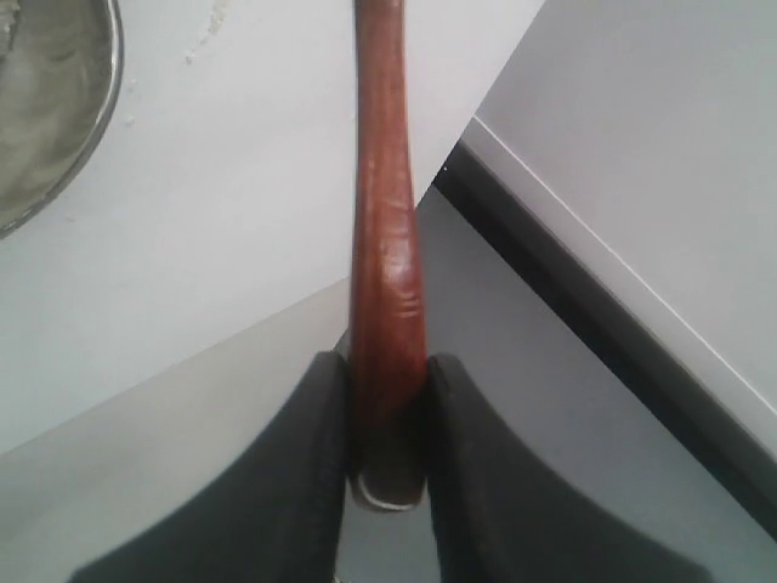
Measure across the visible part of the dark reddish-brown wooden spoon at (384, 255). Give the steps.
Actual size ≈ 1.3 cm
Edges: (353, 255), (418, 255)
Size in pixels = 418 - 353 = 65 px
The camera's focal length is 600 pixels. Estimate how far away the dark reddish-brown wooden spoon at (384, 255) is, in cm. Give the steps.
Distance from the camera = focal length · actual size / size in pixels = 600 · 1.3 / 65 = 12.0 cm
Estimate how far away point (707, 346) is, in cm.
88.8
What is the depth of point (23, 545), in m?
0.60
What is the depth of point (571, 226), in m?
0.99
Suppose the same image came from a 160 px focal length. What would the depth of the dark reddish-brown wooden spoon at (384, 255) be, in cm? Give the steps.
Distance from the camera = focal length · actual size / size in pixels = 160 · 1.3 / 65 = 3.2 cm
